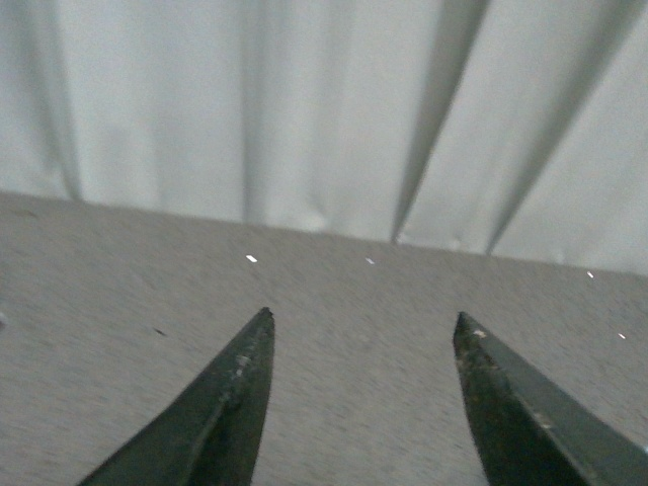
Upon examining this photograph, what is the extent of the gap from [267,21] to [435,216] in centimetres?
28.2

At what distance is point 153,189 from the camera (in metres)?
0.483

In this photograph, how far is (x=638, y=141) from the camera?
42.8 centimetres

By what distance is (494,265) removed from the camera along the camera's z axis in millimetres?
518

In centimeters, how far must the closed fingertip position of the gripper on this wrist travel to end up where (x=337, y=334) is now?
29.3

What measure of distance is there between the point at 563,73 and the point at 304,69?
0.257 meters

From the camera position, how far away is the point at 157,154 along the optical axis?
0.455 metres

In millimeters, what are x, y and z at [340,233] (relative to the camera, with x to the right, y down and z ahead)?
(22, -20, 514)

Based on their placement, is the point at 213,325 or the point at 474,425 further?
the point at 213,325

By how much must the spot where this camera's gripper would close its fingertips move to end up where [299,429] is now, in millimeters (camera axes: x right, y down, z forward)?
(-29, 120, 206)

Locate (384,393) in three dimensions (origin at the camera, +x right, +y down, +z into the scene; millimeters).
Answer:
(52, 123, 344)

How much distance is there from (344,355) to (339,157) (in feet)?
0.705

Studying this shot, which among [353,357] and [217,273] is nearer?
[353,357]

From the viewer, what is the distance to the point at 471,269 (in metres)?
0.503

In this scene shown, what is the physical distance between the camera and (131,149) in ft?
1.485

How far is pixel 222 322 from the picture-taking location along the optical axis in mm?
379

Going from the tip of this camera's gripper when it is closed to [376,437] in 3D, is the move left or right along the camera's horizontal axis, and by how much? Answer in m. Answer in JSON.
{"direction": "right", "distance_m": 0.031}

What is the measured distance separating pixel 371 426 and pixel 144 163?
14.60 inches

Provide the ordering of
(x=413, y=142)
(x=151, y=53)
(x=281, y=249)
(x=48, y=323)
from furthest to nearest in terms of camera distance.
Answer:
(x=281, y=249)
(x=413, y=142)
(x=151, y=53)
(x=48, y=323)

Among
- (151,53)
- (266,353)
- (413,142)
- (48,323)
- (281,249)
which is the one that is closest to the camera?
(266,353)

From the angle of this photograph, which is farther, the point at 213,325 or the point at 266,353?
the point at 213,325

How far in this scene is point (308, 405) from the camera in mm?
325

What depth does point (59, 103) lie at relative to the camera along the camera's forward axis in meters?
0.425

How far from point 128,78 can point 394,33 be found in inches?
10.48

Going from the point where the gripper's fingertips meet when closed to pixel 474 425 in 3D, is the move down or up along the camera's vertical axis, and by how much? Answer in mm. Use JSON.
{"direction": "down", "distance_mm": 20}

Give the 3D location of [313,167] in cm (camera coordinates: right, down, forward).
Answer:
(-1.1, -9.3, 46.1)

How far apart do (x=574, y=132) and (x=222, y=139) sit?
371 millimetres
